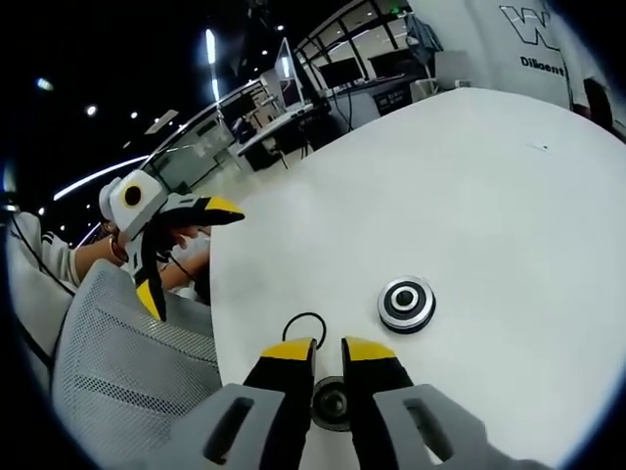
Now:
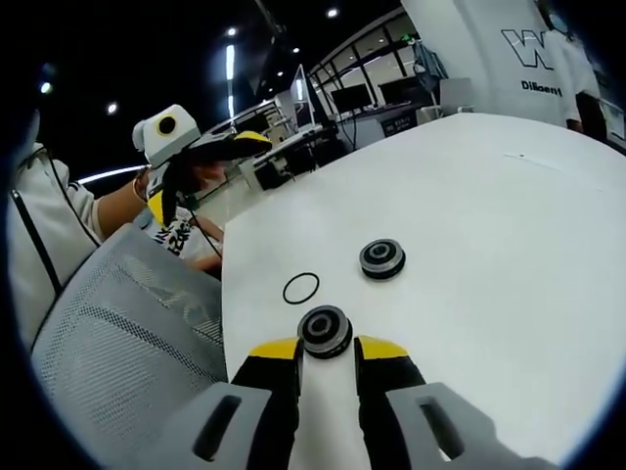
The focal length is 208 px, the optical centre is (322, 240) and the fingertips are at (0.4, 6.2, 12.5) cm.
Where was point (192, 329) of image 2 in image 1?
[184, 355]
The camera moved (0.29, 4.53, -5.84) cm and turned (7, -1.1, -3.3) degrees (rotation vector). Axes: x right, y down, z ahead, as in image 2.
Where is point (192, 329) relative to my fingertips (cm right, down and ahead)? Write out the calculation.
Match in image 1: (184, 355)
Lens distortion: too large to triangulate
Depth by eye ≈ 20.3 cm
Right of the camera ≈ -16.2 cm
Down from the camera ≈ 11.0 cm
From the fingertips = (right, down, depth) − fingertips = (-16.2, 11.0, 20.3) − (0.4, 6.2, 12.5) = (-16.6, 4.8, 7.8) cm
Between the fingers? no
